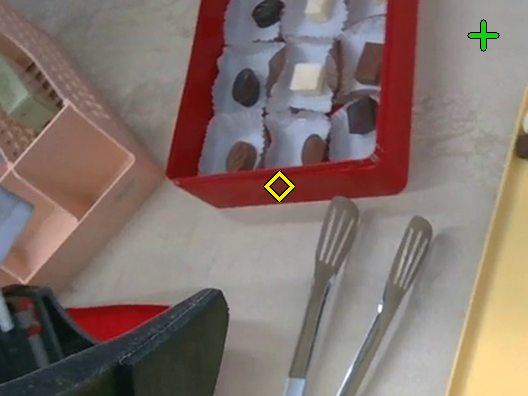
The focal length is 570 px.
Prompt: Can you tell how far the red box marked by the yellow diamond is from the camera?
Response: 47.4 centimeters

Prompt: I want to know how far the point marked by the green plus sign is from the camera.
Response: 46.3 centimeters

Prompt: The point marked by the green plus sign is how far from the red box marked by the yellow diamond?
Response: 21.5 centimeters

